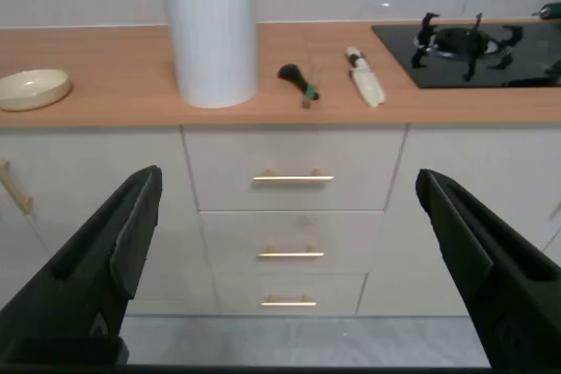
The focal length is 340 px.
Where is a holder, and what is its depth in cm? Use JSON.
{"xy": [212, 51], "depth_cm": 49.7}
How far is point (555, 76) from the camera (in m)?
0.631
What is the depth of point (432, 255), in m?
0.790
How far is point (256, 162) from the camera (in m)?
0.614
